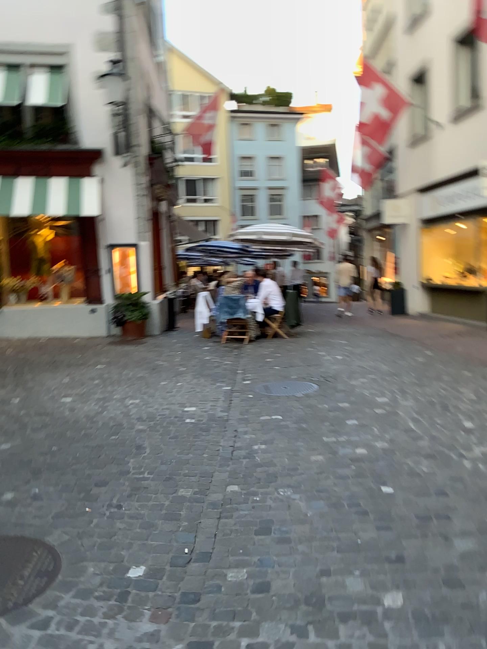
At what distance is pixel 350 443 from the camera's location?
3.98m

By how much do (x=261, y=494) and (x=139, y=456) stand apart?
108 cm

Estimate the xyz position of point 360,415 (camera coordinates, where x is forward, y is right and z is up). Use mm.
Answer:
(4664, 1023, -855)

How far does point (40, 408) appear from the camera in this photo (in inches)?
197

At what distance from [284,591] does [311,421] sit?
2.42 meters

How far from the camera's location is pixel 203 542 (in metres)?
2.65

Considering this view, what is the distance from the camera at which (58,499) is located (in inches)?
123

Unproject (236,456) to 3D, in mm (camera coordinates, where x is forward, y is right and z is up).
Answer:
(3859, -47, -999)

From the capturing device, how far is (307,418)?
4.69 metres

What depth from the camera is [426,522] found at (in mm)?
2754

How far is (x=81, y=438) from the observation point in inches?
166

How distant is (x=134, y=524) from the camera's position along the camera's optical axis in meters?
2.83

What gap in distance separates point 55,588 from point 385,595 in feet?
4.48

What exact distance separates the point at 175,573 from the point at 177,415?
8.20 ft

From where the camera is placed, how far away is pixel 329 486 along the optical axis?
10.6 ft

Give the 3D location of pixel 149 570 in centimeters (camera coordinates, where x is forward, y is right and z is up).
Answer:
(241, -42, -113)

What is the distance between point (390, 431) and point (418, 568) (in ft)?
6.28
